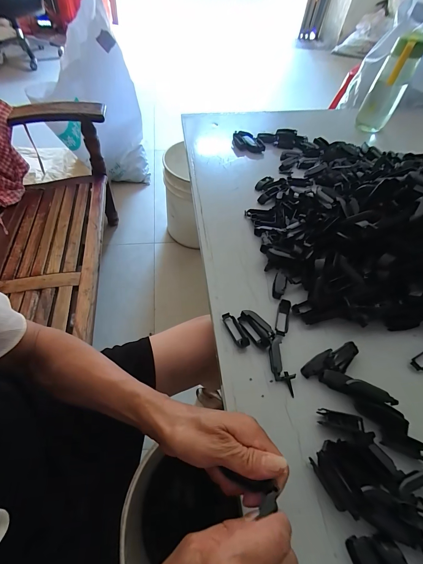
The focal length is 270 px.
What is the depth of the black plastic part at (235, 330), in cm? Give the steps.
Edge pixels: (225, 313), (245, 348)
Actual size ≈ 5.6 cm
Size in pixels = √((245 - 225)² + (348 - 313)²) = 40 px
Distance = focal length × actual size / size in pixels = 270 × 5.6 / 40 = 37.8 cm
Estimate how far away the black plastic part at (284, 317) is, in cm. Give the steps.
Edge pixels: (285, 299), (280, 335)
Actual size ≈ 5.3 cm
Size in pixels = √((285 - 280)² + (335 - 299)²) = 36 px
Distance = focal length × actual size / size in pixels = 270 × 5.3 / 36 = 39.8 cm
